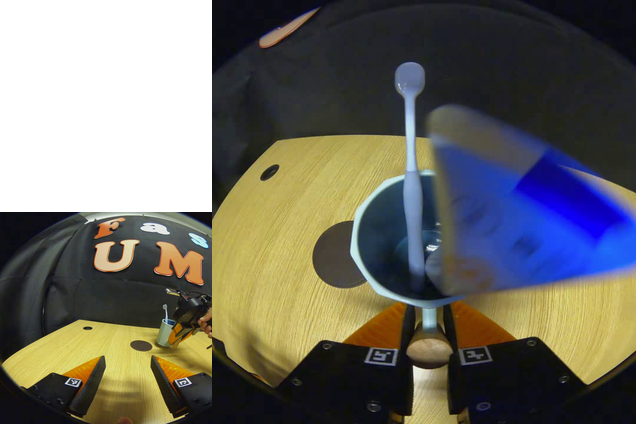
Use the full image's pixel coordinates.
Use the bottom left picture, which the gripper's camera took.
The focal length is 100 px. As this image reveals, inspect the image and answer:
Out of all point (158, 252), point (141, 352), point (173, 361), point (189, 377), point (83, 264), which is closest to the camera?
point (189, 377)

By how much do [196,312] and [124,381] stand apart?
0.894 feet

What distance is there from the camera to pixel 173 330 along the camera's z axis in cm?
24.1

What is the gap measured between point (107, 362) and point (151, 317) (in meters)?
0.463

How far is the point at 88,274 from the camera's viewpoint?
0.611 m

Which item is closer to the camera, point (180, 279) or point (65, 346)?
point (65, 346)

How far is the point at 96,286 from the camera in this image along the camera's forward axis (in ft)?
2.027

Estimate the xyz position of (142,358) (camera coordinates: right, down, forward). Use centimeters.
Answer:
(12.1, 15.9, 27.9)

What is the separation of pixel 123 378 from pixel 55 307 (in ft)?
1.986

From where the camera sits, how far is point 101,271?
0.582 metres

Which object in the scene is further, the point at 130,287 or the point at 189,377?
the point at 130,287

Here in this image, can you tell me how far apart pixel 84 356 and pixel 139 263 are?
637 mm

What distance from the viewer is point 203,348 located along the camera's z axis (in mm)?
258

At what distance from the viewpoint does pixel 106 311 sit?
64.7 centimetres

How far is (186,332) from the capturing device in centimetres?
21.8

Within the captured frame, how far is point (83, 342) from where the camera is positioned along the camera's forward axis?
15.16 inches

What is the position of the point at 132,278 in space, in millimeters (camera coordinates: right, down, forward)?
(156, -286, 534)
